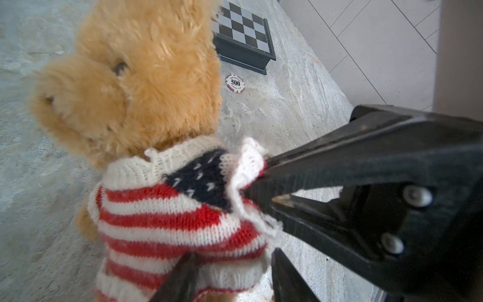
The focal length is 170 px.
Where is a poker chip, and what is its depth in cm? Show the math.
Pixel: (235, 83)
Endpoints: (227, 76), (242, 91)
Span in pixels = √((242 − 227)² + (91 − 76)²) = 21 px
Real span ≈ 4.1 cm
Distance = focal length × real span / span in pixels = 170 × 4.1 / 21 = 33.2 cm
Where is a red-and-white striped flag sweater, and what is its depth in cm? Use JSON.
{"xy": [162, 209], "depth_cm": 8.6}
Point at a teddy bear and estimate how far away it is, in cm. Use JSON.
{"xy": [135, 78], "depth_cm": 8.9}
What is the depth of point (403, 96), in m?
0.464
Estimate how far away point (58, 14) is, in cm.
24.4
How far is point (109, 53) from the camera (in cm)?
8.8
